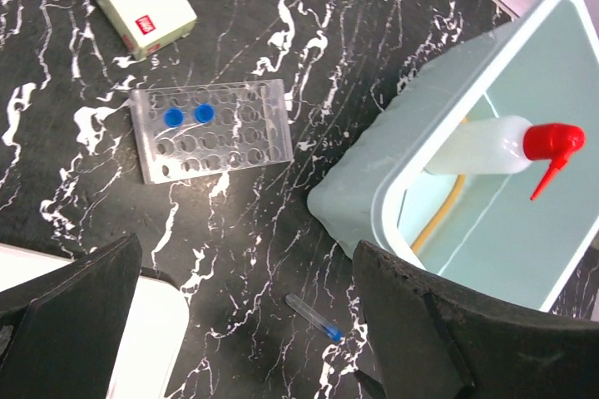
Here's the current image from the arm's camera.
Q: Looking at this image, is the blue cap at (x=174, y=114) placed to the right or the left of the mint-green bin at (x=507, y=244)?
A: left
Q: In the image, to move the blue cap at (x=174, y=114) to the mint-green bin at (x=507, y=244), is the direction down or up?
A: down
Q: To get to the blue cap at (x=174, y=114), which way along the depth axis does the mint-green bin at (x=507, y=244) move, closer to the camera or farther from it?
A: closer
